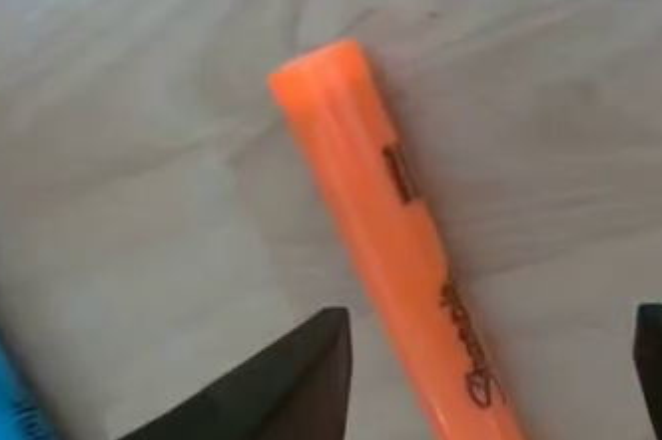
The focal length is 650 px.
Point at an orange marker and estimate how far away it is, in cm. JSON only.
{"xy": [326, 88], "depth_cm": 11.4}
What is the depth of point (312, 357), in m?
0.09
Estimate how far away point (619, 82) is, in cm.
11.8
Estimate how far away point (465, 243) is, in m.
0.13
